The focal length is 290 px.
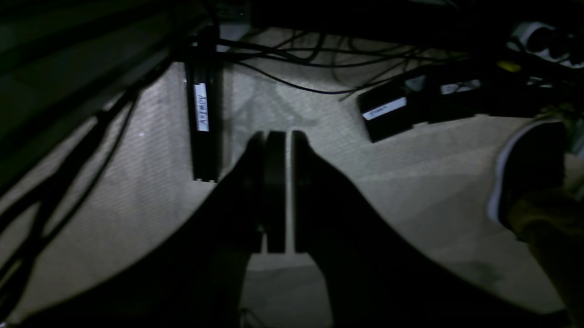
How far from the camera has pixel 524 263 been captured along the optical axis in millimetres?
813

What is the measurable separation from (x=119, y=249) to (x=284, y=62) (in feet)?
2.262

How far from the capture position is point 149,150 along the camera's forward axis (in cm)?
63.6

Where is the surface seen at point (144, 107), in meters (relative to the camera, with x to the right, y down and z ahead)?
(-0.293, -0.113, 0.583)

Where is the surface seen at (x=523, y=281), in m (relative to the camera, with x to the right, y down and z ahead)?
(0.724, 0.370, 0.860)

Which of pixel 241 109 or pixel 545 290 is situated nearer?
pixel 241 109

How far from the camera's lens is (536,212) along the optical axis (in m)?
0.588

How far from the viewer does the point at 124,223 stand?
0.755 metres

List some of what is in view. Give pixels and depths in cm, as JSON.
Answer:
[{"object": "white label", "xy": [203, 107], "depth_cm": 53.3}]

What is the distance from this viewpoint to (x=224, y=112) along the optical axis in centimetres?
57.0

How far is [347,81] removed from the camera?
0.545 m

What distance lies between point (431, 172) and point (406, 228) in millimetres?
174

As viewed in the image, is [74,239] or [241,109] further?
[74,239]

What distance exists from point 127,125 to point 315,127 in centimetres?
38.7

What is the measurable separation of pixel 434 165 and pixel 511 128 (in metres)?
0.169

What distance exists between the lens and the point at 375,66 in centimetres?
53.0

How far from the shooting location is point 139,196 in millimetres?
704
